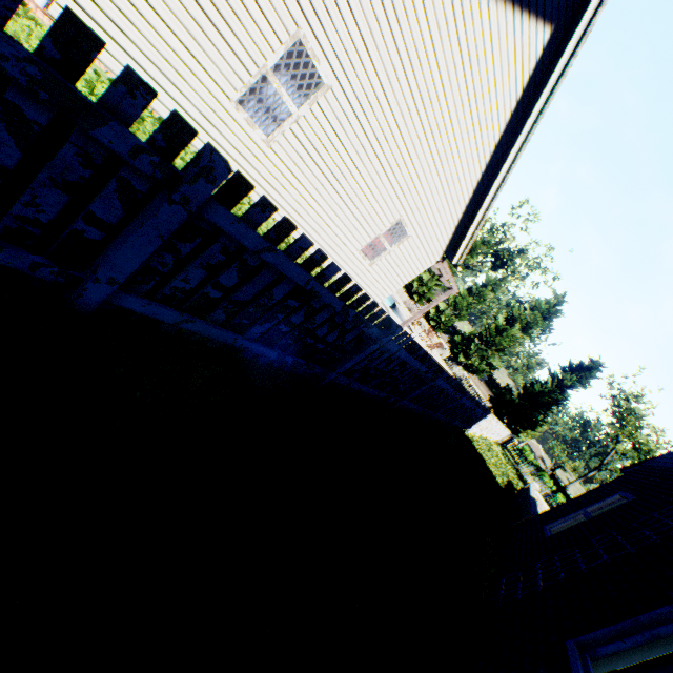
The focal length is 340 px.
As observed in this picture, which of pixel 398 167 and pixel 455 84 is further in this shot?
pixel 398 167

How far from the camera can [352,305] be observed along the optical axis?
321cm

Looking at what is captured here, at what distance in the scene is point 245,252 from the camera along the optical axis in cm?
222

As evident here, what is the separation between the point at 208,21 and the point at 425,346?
76.5 feet

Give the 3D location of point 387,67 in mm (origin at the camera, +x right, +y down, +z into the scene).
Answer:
(943, -4965, 6219)

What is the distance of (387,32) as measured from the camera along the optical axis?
18.9ft

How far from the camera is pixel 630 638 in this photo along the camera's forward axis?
7.92 feet

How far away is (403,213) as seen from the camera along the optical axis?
938 cm

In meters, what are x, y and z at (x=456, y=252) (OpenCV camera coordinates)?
(4.04, -2.81, 11.30)

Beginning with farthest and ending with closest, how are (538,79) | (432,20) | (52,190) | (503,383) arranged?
1. (503,383)
2. (538,79)
3. (432,20)
4. (52,190)

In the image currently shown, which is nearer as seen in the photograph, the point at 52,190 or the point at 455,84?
the point at 52,190

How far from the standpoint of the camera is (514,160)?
347 inches

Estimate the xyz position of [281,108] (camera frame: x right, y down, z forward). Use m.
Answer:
(-1.04, -4.30, 6.35)

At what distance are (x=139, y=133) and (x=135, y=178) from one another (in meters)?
3.01

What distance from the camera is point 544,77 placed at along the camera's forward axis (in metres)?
7.65

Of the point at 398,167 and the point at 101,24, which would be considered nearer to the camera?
the point at 101,24

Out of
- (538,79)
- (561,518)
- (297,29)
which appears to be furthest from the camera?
(538,79)

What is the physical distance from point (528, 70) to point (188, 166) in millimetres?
9168

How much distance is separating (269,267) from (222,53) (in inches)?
191

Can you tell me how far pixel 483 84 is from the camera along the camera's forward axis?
7270 mm

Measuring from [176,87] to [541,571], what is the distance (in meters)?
8.71

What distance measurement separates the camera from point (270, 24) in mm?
5074

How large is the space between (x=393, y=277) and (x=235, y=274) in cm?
979
